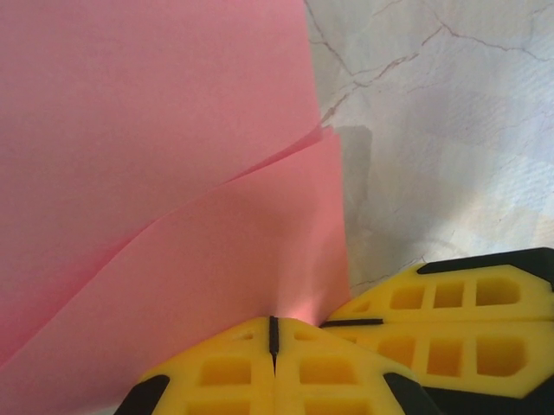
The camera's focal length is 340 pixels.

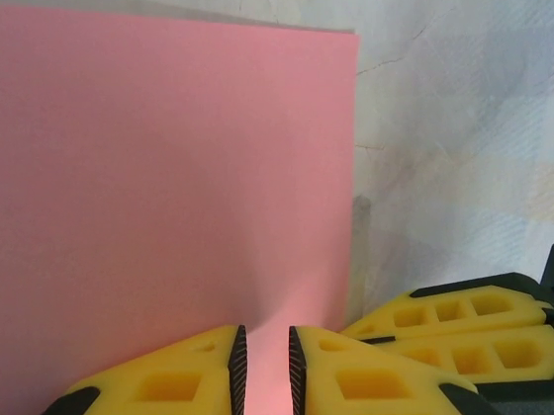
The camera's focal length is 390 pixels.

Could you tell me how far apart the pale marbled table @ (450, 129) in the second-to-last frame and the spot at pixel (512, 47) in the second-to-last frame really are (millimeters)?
40 millimetres
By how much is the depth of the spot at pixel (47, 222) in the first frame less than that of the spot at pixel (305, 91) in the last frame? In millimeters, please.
40 millimetres
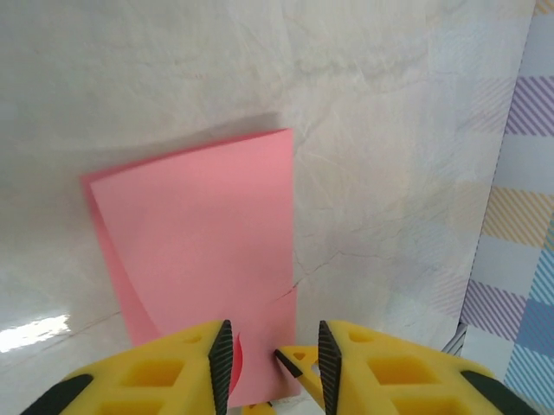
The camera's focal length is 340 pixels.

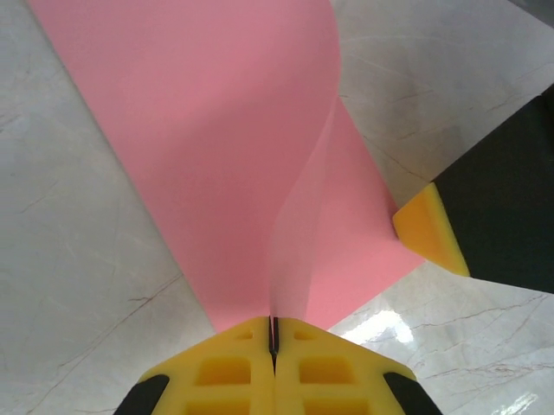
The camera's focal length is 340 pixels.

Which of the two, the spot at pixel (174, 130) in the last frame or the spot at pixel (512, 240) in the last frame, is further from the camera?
the spot at pixel (174, 130) in the last frame
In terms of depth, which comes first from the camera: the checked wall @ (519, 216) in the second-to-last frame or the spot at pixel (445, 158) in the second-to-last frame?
the spot at pixel (445, 158) in the second-to-last frame
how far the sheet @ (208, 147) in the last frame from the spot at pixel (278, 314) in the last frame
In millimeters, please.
73 millimetres
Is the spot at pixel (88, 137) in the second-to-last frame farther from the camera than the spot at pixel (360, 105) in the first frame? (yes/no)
yes
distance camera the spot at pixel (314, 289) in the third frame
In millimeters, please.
229 millimetres
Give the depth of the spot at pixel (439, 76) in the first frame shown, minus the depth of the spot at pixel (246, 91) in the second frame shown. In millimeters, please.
20 millimetres
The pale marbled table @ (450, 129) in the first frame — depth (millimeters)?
116 millimetres
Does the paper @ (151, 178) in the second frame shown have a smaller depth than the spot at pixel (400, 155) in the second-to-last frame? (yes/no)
yes
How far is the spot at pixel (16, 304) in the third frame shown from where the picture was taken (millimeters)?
107 millimetres
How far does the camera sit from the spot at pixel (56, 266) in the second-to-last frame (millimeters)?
113 millimetres
